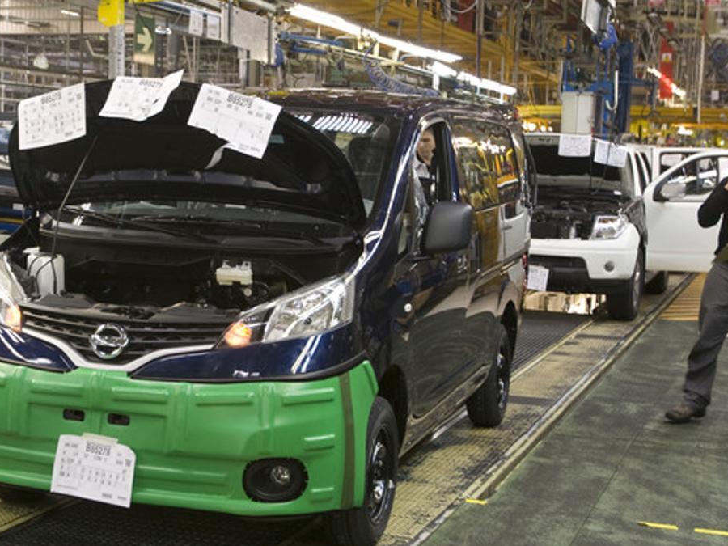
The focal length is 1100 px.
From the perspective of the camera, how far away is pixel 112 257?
180 inches

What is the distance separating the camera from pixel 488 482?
17.2ft

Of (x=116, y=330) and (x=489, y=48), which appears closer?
(x=116, y=330)

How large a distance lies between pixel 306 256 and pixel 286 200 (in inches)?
10.0

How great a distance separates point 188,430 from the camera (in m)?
3.67

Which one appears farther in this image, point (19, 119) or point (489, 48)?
point (489, 48)

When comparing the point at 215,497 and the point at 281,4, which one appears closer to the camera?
the point at 215,497

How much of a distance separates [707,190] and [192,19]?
5.97m

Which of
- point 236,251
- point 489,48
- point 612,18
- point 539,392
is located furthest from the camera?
point 489,48

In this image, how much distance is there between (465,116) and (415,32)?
1312 centimetres

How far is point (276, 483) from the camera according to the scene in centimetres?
378

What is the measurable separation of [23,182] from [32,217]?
19cm

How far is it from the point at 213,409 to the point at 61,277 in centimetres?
123

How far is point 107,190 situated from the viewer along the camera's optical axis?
4665mm

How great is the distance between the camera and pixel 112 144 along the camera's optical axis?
4.43 metres

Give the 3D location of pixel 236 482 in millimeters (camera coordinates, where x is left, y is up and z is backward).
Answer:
(430, -707, -3709)

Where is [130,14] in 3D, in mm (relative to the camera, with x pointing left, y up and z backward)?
(3110, 3439, -14651)

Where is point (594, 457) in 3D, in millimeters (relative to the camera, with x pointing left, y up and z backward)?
(-1239, -990, -5898)

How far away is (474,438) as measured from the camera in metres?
6.14

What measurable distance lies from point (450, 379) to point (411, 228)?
0.99 metres

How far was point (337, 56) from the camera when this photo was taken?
1219 cm

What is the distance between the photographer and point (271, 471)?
3.77m

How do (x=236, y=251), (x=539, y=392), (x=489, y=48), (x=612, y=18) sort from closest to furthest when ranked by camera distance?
(x=236, y=251)
(x=539, y=392)
(x=612, y=18)
(x=489, y=48)
